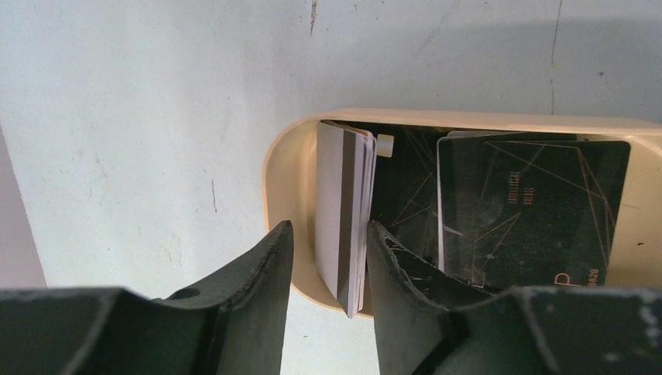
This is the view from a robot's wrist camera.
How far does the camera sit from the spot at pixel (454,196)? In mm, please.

154 millimeters

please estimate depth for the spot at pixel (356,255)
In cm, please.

15.4 centimeters

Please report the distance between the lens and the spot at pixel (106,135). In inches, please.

10.4 inches

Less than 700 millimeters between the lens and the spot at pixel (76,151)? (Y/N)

Y

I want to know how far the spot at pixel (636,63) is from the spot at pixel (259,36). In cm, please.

17.9 centimeters

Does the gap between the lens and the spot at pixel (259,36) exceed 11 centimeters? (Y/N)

Y

